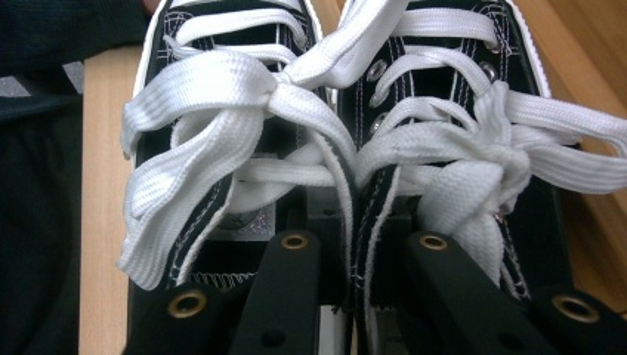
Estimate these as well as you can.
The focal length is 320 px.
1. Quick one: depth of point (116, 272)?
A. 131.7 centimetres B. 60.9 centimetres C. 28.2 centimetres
C.
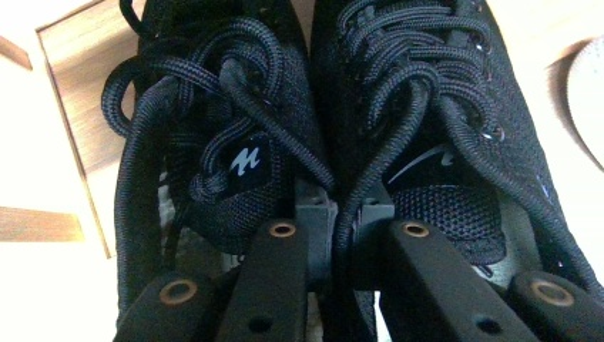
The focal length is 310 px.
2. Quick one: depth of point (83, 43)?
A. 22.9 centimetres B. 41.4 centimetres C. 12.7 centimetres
A.
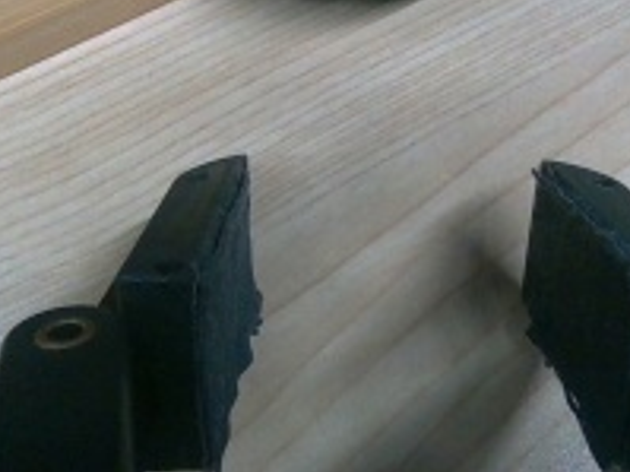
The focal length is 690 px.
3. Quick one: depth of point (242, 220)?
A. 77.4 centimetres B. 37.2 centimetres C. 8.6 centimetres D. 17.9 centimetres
C.
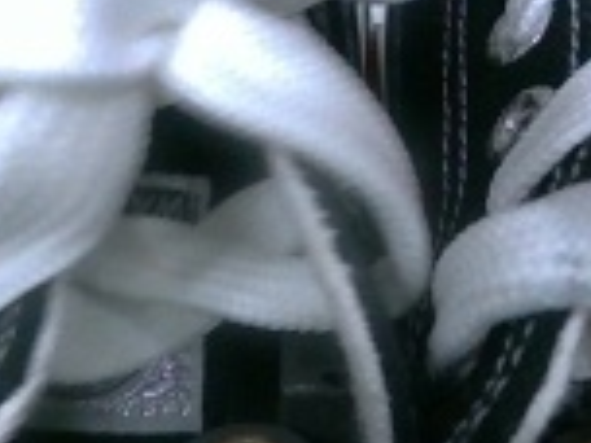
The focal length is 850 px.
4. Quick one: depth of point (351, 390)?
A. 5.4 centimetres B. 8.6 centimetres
B.
